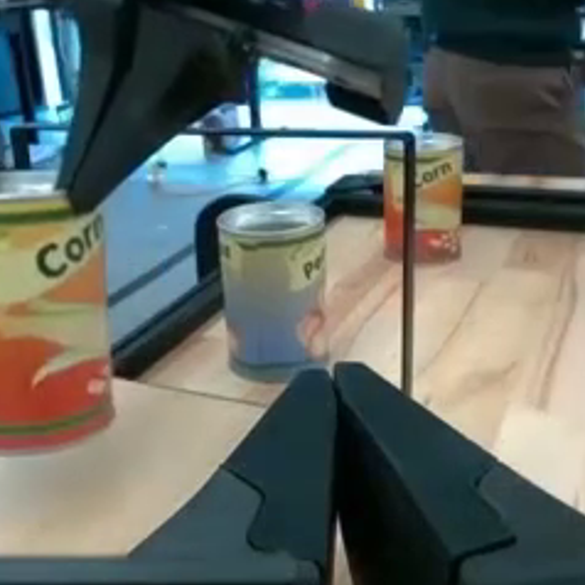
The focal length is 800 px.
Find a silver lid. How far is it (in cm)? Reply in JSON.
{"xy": [276, 219], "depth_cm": 49.7}
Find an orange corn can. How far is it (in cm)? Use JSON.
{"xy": [13, 249], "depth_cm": 28.7}
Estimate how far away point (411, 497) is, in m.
0.069
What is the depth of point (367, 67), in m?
0.259
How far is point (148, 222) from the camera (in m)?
3.537
